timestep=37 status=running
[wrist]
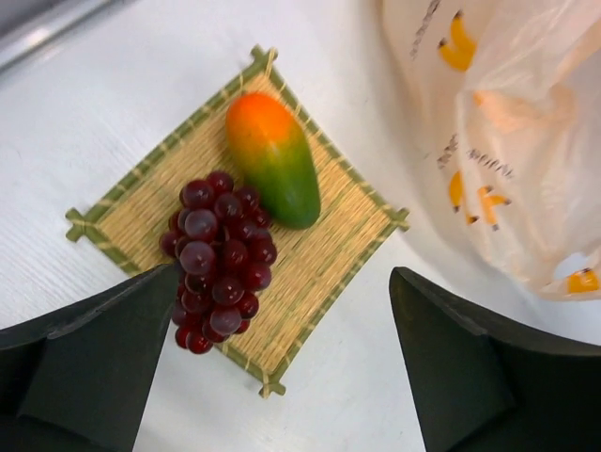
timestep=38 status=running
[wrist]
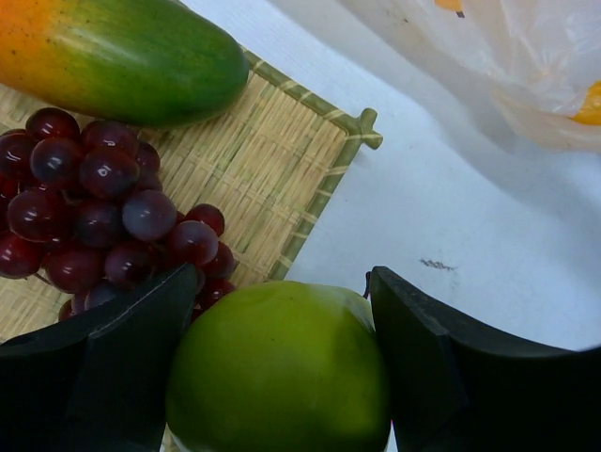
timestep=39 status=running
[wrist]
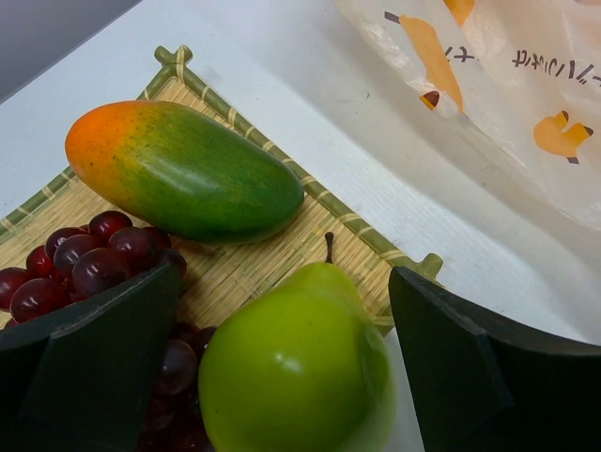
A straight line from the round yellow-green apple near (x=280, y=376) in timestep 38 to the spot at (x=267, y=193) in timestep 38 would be 139 mm long.
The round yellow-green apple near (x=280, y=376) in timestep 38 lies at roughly 92 mm from the camera.
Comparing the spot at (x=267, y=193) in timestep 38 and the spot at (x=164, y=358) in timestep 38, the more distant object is the spot at (x=267, y=193) in timestep 38.
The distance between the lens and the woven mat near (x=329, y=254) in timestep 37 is 358 mm.
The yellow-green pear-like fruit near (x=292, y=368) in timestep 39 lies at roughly 95 mm from the camera.
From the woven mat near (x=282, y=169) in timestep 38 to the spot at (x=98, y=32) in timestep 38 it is 111 mm.
